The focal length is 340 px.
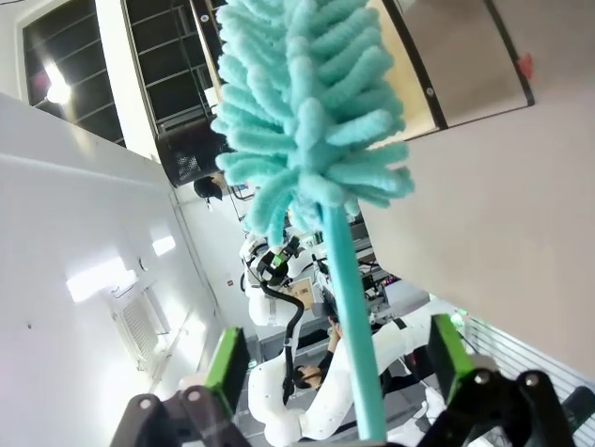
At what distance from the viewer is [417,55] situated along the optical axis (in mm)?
288

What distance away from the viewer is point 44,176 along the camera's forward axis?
215.6cm

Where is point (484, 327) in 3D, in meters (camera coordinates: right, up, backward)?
(0.505, -0.277, -0.797)

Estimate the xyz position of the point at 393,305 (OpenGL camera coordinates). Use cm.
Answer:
(71.8, -60.7, -243.7)

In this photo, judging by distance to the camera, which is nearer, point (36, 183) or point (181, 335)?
point (36, 183)

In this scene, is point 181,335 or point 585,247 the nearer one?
point 585,247

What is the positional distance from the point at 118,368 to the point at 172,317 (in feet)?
5.485

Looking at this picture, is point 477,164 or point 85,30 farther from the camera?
point 85,30

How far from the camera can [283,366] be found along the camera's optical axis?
3.431ft

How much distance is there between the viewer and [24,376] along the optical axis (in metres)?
1.309

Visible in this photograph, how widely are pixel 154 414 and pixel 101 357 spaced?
108.52 inches

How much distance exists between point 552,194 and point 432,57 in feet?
0.911

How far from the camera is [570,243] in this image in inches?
13.20

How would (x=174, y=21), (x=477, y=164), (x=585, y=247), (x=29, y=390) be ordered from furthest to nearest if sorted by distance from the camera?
1. (x=174, y=21)
2. (x=29, y=390)
3. (x=477, y=164)
4. (x=585, y=247)

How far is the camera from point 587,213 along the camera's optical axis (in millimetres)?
295

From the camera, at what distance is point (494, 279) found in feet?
1.740

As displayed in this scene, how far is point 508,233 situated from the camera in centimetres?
45.8

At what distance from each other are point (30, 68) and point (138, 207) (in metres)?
3.168

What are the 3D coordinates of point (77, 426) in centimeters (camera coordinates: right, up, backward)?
(-137.8, -126.7, -155.0)

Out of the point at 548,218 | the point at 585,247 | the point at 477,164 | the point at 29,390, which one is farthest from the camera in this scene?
the point at 29,390

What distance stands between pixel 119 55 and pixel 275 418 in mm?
5496

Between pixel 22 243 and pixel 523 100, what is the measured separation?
2470mm

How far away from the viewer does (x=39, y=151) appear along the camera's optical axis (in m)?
2.112
